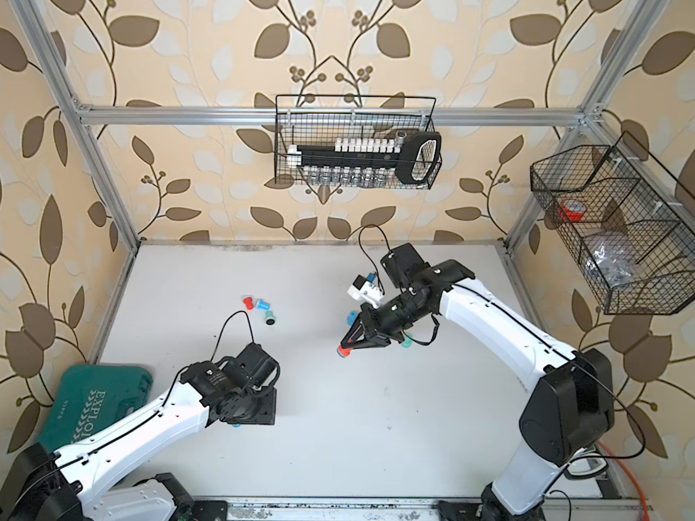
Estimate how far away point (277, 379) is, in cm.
66.4
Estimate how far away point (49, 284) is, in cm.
86.7
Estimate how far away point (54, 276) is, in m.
0.880
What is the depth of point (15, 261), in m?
0.766
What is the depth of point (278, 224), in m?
1.214
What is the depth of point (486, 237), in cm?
124.3
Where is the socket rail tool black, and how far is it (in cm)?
(412, 156), 84.6 cm
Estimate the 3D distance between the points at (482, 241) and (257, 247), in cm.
71.4
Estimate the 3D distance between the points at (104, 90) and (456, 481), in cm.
115.0
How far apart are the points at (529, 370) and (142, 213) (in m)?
1.071
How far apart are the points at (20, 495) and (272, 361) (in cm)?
35.6
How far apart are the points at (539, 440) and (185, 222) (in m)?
1.032
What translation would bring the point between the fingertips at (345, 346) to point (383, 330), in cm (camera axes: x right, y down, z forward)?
6.1, -4.1, -7.1
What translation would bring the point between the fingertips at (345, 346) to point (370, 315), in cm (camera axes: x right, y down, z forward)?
3.7, -6.7, -7.6
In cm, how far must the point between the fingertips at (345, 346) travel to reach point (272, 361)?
19.9
